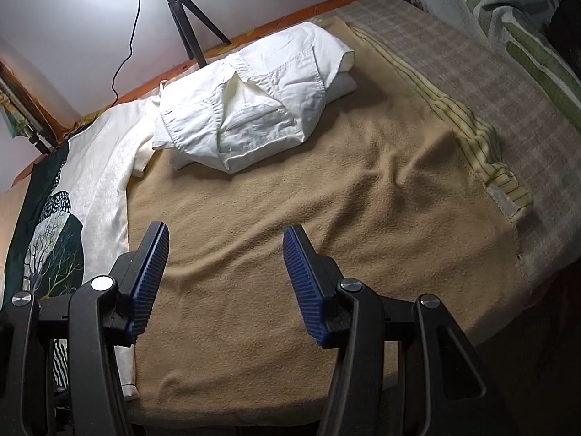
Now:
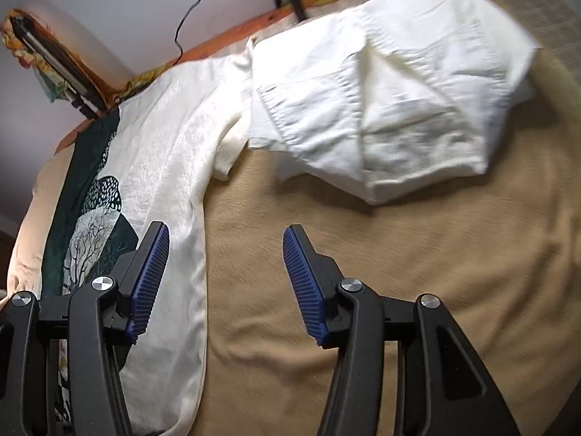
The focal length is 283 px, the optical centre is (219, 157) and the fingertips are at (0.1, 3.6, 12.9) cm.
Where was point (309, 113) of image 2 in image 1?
[189, 123]
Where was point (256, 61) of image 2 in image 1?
[163, 97]
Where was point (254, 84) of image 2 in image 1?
[159, 111]
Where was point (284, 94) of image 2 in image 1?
[176, 114]
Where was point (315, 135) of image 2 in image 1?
[191, 135]
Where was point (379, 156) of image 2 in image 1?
[231, 142]
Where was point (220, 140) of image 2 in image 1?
[137, 150]
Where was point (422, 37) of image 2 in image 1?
[274, 65]
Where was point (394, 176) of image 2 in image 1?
[241, 152]
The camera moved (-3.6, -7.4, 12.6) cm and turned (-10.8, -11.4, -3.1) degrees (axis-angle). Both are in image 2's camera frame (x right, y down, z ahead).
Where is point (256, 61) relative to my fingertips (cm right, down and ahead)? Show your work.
Same point in image 1: (163, 97)
Lens distortion: too large to triangulate
Estimated depth ≈ 29.2 cm
Right of the camera ≈ 4.0 cm
Down from the camera ≈ -10.3 cm
Offset = (right, down, depth) - fingertips = (4.0, -10.3, 29.2) - (0.1, 3.6, 12.9) = (3.9, -13.9, 16.3) cm
Between the fingers? no
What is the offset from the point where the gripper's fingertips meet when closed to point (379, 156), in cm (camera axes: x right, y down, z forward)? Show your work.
Same point in image 1: (231, 142)
Lens distortion: too large to triangulate
Estimated depth ≈ 18.1 cm
Right of the camera ≈ 11.6 cm
Down from the camera ≈ -0.1 cm
Offset = (right, down, depth) - fingertips = (11.6, -0.1, 18.1) - (0.1, 3.6, 12.9) = (11.5, -3.7, 5.2) cm
Between the fingers? no
